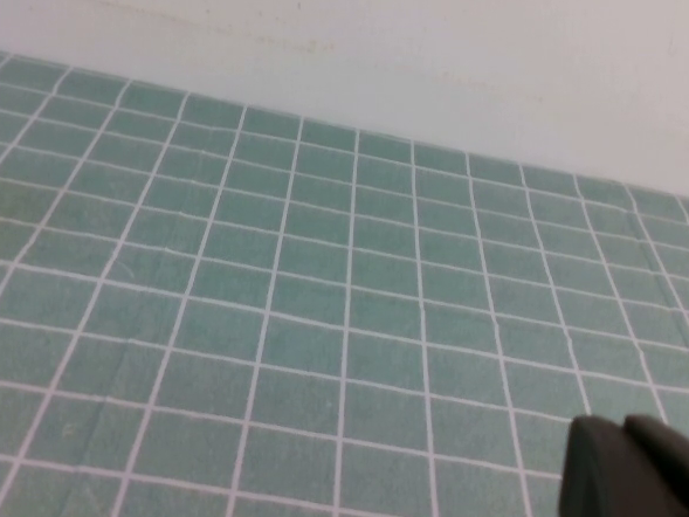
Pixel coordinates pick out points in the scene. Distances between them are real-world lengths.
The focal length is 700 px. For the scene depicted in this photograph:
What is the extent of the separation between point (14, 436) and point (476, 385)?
0.771 ft

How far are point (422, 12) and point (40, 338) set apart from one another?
0.350 metres

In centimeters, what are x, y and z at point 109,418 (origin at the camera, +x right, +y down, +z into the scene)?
(-10.9, 7.4, 32.6)

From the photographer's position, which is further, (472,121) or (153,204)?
(472,121)

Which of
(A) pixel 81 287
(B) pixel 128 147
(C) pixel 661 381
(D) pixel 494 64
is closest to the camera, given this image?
(A) pixel 81 287

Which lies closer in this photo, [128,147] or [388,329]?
[388,329]

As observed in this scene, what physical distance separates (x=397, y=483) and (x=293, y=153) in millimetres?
275

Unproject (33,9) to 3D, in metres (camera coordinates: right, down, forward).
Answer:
(-0.233, -0.186, 0.532)

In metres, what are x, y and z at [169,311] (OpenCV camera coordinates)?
(-0.095, 0.029, 0.382)

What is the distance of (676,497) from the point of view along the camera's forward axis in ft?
0.286

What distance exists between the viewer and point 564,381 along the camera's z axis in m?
0.414

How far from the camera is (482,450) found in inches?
14.26

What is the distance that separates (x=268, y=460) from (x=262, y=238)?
6.33 inches

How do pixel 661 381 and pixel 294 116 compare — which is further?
pixel 294 116

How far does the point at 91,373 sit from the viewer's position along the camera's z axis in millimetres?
342

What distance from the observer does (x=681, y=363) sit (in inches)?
17.73

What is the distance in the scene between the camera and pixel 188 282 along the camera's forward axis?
40.3 centimetres

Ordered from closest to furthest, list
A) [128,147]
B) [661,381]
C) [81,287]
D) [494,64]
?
[81,287] < [661,381] < [128,147] < [494,64]

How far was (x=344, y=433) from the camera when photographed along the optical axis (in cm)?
35.0

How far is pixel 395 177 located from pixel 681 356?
0.751ft

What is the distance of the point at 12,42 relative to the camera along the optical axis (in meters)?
0.546

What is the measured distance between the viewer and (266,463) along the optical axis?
0.327m
